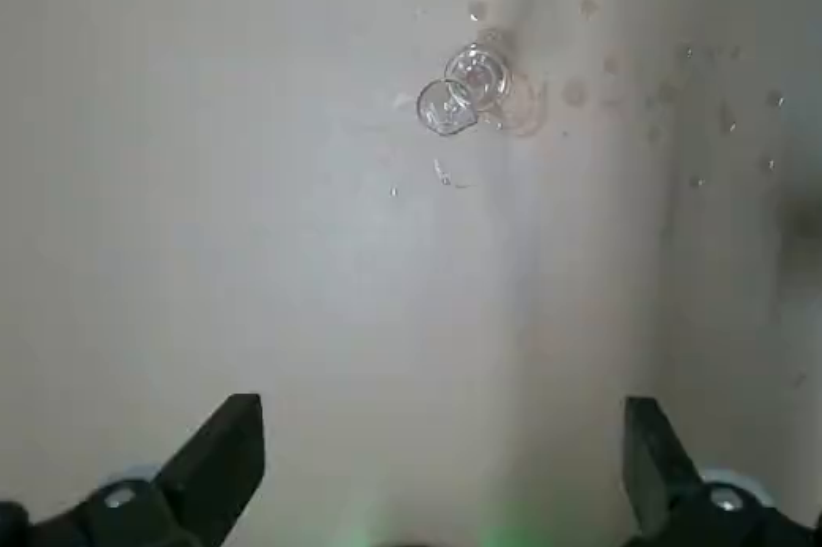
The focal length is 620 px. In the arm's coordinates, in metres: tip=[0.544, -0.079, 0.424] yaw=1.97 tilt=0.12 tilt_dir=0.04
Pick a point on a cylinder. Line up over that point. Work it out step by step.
Cylinder: at (468, 92)
Where the gripper would land: (498, 151)
Gap right in the picture ≈ -0.027 m
Gap up in the picture ≈ 0.055 m
Picture right, in the arm's axes = (cos(yaw), sin(yaw)) = (cos(1.97), sin(1.97)) = (-0.389, 0.921)
Picture up, in the arm's axes = (-sin(yaw), cos(yaw)) = (-0.921, -0.389)
Move = gap right × picture right + gap up × picture up = -0.027 × (-0.389, 0.921) + 0.055 × (-0.921, -0.389) = (-0.040, -0.046) m
Target = tip + move = (0.544, -0.079) + (-0.040, -0.046) = (0.504, -0.125) m
Length of the move = √((-0.040)² + (-0.046)²) = 0.061 m
Lined up before moving (within 0.02 m)? 0.061 ≥ 0.02, so no
